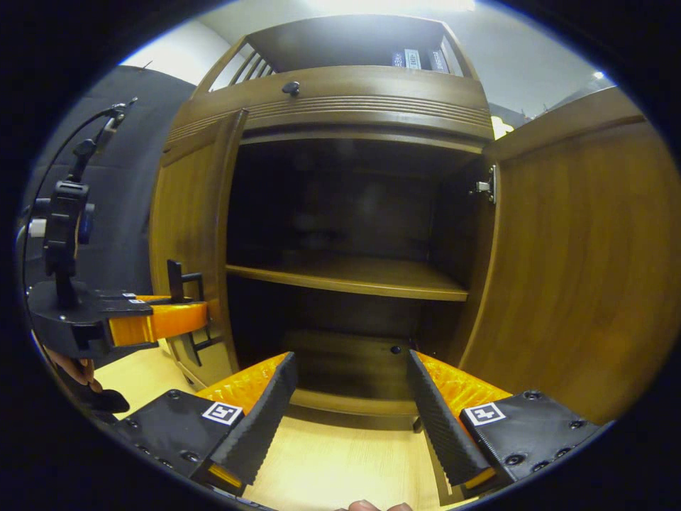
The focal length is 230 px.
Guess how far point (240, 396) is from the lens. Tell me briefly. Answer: Point (240, 396) sits 8.4 centimeters from the camera.
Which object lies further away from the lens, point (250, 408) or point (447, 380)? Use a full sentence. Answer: Looking at point (250, 408) and point (447, 380), the one further back is point (447, 380).
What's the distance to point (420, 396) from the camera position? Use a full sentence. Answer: From where the picture was taken, point (420, 396) is about 9.9 centimeters away.
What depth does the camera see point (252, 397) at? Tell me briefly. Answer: The picture puts point (252, 397) at a depth of 8.4 centimeters.
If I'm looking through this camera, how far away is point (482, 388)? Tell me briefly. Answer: Looking through the camera, point (482, 388) is about 7.9 centimeters away.
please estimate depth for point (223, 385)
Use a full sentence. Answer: The estimated depth of point (223, 385) from the camera is 9.0 centimeters.
